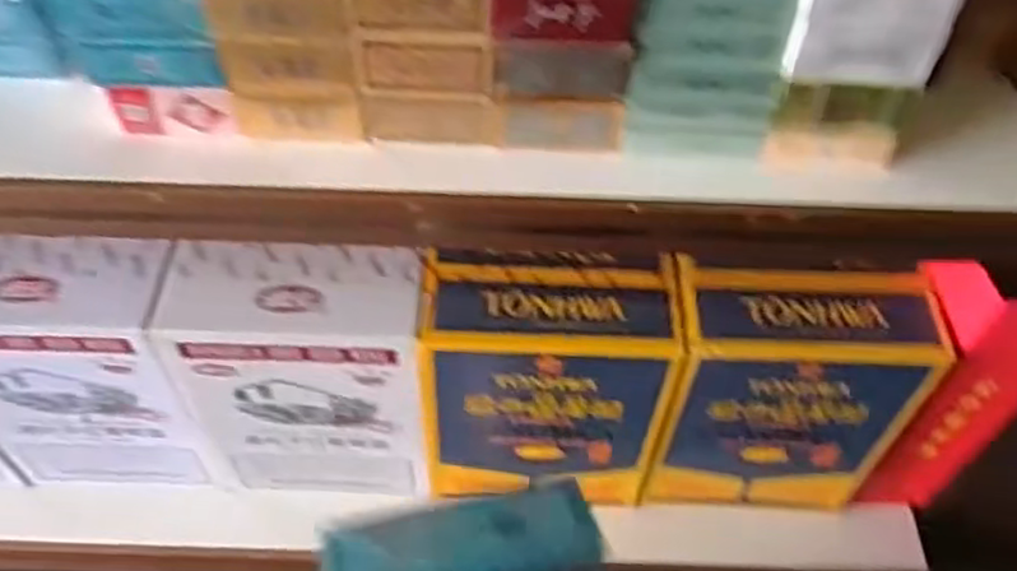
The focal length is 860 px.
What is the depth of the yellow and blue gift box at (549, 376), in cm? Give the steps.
Edge pixels: (416, 355), (684, 355)
Physical size: about 28.2 cm
Apparent size = 684 - 416 = 268 px
Distance from the camera = focal length * physical size / apparent size = 860 * 28.2 / 268 = 90.5 cm
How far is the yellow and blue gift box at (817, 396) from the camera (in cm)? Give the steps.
Edge pixels: (685, 362), (955, 360)
Physical size: about 28.8 cm
Apparent size = sqrt((955 - 685)^2 + (362 - 360)^2) = 270 px
Distance from the camera = focal length * physical size / apparent size = 860 * 28.8 / 270 = 91.7 cm
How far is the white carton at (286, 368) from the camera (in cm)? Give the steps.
Edge pixels: (151, 337), (413, 337)
Physical size: about 27.0 cm
Apparent size = 413 - 151 = 262 px
Distance from the camera = focal length * physical size / apparent size = 860 * 27.0 / 262 = 88.6 cm
